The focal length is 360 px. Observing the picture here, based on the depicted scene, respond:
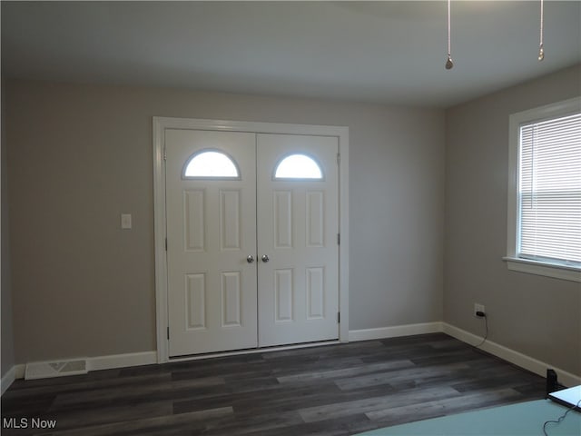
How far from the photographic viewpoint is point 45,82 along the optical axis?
9.78ft

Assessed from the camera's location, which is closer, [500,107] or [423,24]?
[423,24]

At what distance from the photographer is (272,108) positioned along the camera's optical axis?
3.49 metres

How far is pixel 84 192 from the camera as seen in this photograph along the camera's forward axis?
3.07 m

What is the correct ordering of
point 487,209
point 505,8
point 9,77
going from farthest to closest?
1. point 487,209
2. point 9,77
3. point 505,8

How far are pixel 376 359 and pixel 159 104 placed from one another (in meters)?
3.04

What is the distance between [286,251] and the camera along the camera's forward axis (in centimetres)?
356

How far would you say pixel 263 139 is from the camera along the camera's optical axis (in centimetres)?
346

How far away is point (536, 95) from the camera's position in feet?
9.83

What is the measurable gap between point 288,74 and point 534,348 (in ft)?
10.1

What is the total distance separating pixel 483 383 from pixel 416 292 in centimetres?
123

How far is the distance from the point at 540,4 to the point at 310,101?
6.66ft

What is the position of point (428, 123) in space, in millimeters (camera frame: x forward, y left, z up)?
(3961, -1522, 1043)

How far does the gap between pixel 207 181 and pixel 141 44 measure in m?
1.28

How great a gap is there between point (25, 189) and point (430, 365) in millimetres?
3760

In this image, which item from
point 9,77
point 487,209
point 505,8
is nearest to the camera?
point 505,8

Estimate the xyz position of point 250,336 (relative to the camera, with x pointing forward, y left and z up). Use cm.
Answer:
(349, 39, -115)

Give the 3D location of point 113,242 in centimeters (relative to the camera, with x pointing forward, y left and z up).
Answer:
(315, 154, -22)

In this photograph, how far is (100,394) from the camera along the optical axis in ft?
8.91

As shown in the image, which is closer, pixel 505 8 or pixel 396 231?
pixel 505 8

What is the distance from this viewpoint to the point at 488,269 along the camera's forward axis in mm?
3486

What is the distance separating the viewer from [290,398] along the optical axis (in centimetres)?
266

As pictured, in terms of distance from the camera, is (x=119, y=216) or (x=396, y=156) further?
(x=396, y=156)
